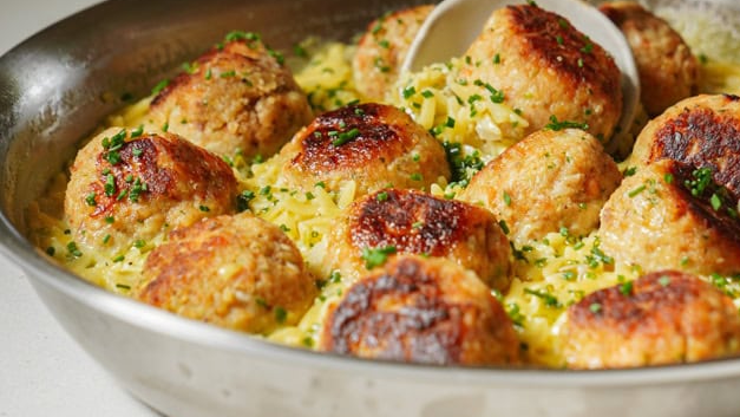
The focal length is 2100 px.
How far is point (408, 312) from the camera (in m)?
0.48
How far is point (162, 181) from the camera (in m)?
0.56
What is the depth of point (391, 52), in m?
0.65
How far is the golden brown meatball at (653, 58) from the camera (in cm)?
64.0
